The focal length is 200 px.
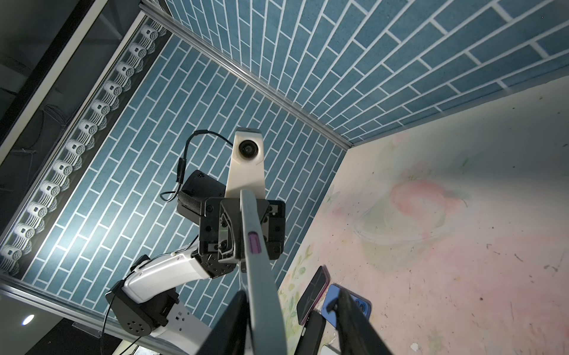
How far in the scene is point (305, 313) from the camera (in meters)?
0.534

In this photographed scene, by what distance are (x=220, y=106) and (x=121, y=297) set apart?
666 mm

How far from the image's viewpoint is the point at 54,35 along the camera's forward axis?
5.050 feet

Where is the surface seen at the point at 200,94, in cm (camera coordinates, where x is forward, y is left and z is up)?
(79.2, 35.3, 33.9)

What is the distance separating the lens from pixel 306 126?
2.897ft

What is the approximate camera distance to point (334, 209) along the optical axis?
27.73 inches

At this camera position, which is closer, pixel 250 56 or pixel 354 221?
pixel 354 221

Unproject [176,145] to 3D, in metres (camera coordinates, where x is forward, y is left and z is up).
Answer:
(0.776, 0.438, 0.146)

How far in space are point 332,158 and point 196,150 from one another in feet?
1.895

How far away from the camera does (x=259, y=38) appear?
1.933 ft

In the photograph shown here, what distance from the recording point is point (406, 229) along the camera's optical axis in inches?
15.22

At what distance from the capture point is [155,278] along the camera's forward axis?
13.46 inches

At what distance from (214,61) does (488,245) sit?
94.6 centimetres

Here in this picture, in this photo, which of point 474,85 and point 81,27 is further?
point 81,27

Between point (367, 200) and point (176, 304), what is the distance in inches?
20.59

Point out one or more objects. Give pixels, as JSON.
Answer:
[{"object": "small purple-tinted inset", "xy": [254, 243]}]

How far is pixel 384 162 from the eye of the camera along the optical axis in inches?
22.26

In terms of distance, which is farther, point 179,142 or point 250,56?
point 179,142
